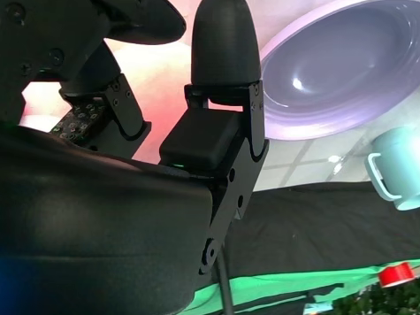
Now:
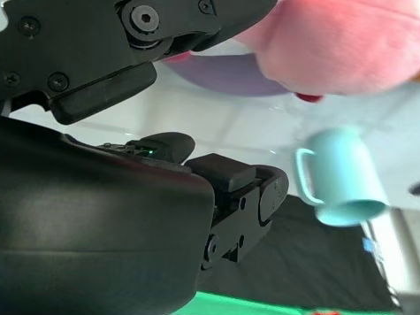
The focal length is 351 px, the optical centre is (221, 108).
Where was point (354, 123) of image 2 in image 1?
[409, 122]
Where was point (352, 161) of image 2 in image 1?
[417, 157]
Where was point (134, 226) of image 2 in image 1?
on the gripper
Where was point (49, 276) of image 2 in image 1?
on the gripper
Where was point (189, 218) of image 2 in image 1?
on the gripper
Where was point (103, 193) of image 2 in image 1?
on the gripper
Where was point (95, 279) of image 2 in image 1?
on the gripper
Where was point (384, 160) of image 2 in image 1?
out of view
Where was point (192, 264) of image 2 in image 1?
on the gripper
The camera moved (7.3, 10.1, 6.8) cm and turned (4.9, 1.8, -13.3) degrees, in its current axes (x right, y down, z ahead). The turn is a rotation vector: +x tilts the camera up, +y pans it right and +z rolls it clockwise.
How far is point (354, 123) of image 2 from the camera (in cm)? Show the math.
In image 1: (409, 122)
Lens distortion: small
With the camera's turn undone = (409, 122) rotated by (-4.9, -1.8, 13.3) degrees = (386, 193)
Parallax in y = 193 - 123 = 70 px
Pixels from centre = 193 - 108 = 85 px
Depth = (focal length * move down - pixels from centre * move ahead) / parallax = (351 * 10.1 - 85 * 6.8) / 70 = (3545.1 - 578) / 70 = 2967.1 / 70 = 42.4 cm
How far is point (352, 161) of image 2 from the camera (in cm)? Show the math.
In image 1: (417, 157)
Lens distortion: small
With the camera's turn undone = (417, 157) rotated by (-4.9, -1.8, 13.3) degrees = (387, 230)
Parallax in y = 230 - 161 = 69 px
Pixels from centre = 230 - 108 = 122 px
Depth = (focal length * move down - pixels from centre * move ahead) / parallax = (351 * 10.1 - 122 * 6.8) / 69 = (3545.1 - 829.6) / 69 = 2715.5 / 69 = 39.4 cm
